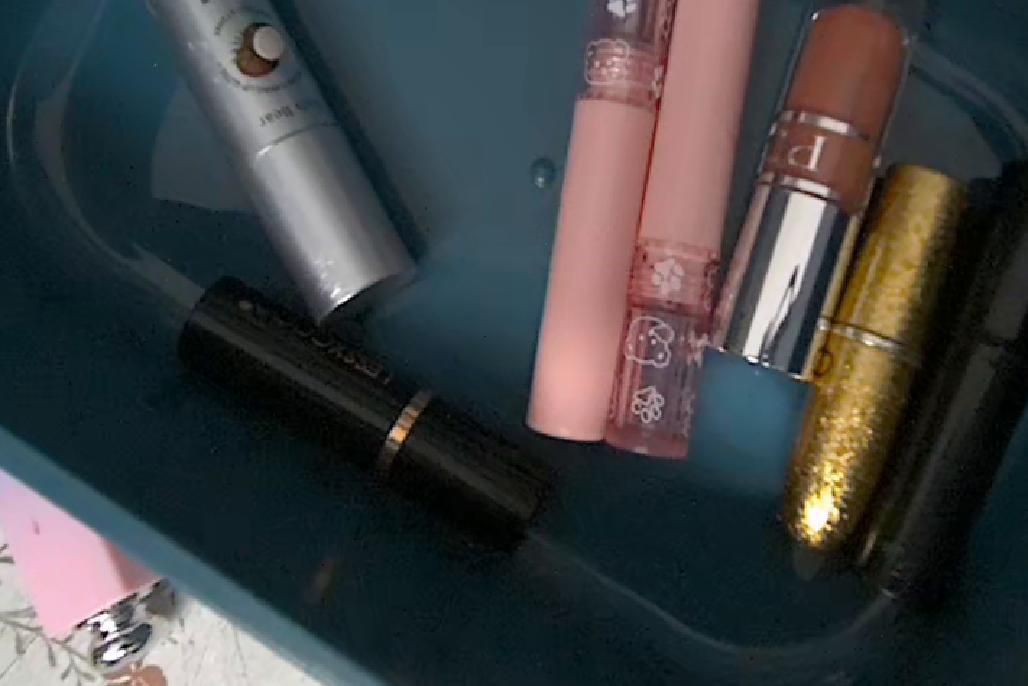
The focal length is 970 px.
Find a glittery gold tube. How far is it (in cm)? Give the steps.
Location: (875, 335)
Edges: (804, 545), (930, 170)
Size in pixels = sqrt((930 - 804)**2 + (545 - 170)**2) = 396 px
True size ~ 7.4 cm
Depth = focal length * true size / size in pixels = 970 * 7.4 / 396 = 18.1 cm
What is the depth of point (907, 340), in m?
0.19
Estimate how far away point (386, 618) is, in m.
0.16
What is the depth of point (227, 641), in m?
0.22
